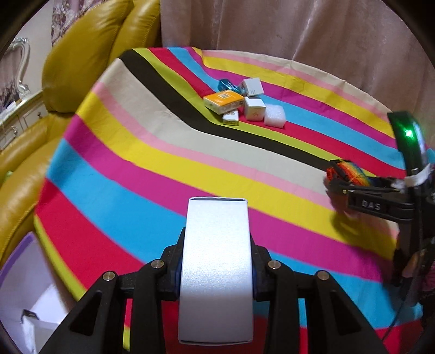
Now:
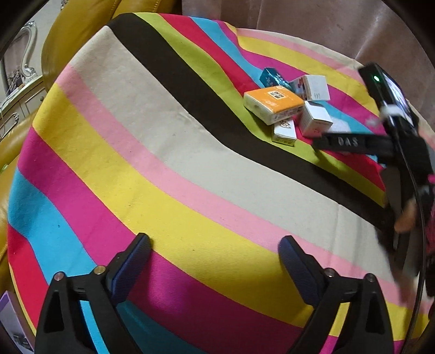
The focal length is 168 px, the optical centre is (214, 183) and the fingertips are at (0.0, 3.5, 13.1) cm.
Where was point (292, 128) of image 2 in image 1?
[235, 114]
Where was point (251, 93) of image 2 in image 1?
[207, 97]
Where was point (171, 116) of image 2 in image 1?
[160, 114]
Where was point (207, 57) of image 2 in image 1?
[179, 77]
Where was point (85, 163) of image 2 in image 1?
[111, 139]
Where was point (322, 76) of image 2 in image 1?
[257, 78]
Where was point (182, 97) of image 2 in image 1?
[165, 102]
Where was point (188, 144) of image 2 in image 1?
[171, 128]
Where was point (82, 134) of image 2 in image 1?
[110, 123]
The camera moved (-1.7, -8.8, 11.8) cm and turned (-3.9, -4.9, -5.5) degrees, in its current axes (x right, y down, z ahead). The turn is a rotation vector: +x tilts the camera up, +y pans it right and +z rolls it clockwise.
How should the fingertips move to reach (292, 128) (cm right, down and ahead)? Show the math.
Same point in image 1: (235, 114)
Lens distortion: too large to triangulate
Estimated depth ≈ 20.3 cm
Right of the camera ≈ 10.7 cm
Down from the camera ≈ -7.6 cm
From the fingertips = (right, down, depth) − fingertips = (10.7, -7.6, 20.3) − (0.0, 3.5, 13.1) = (10.7, -11.1, 7.2) cm
Would the fingertips close on that exact spot? no
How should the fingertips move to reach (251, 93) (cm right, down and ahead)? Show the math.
Same point in image 1: (207, 97)
Lens distortion: too large to triangulate
Estimated depth ≈ 19.5 cm
Right of the camera ≈ 4.9 cm
Down from the camera ≈ -11.9 cm
From the fingertips = (right, down, depth) − fingertips = (4.9, -11.9, 19.5) − (0.0, 3.5, 13.1) = (4.9, -15.4, 6.4) cm
Would the fingertips close on that exact spot? no
